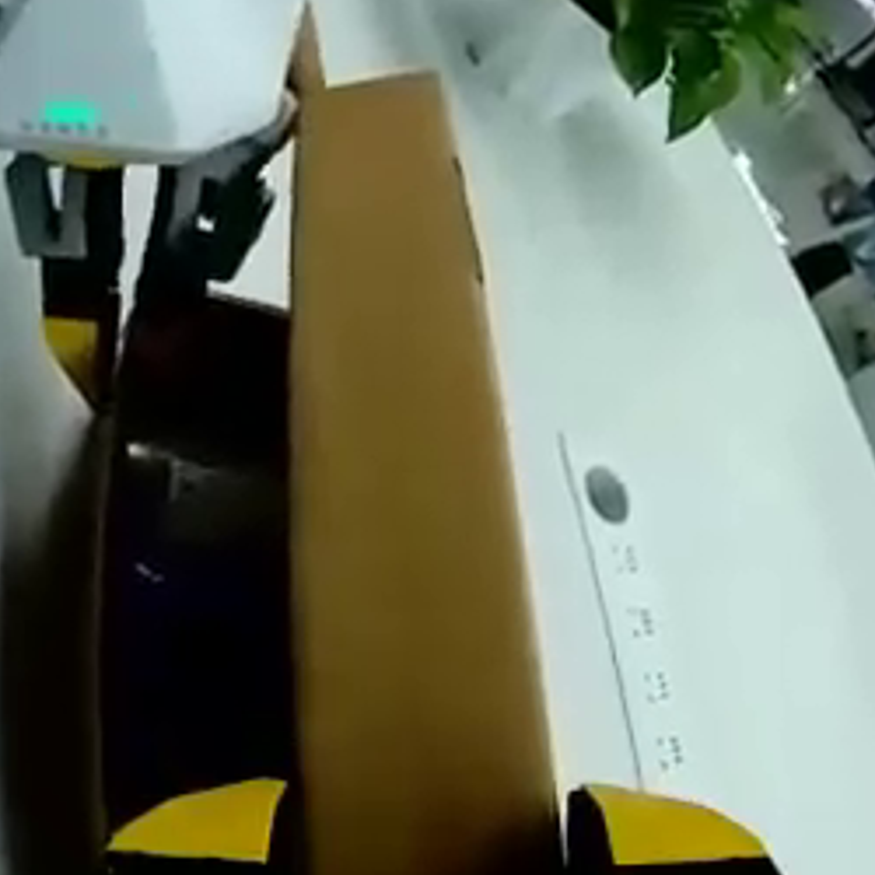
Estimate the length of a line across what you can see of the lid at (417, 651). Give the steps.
Real size: about 4.1 cm
Edges: (297, 661), (538, 642)
Apparent size = sqrt((538 - 297)^2 + (661 - 642)^2) = 242 px
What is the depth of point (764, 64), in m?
0.538
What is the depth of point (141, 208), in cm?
37.1
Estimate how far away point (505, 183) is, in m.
0.578
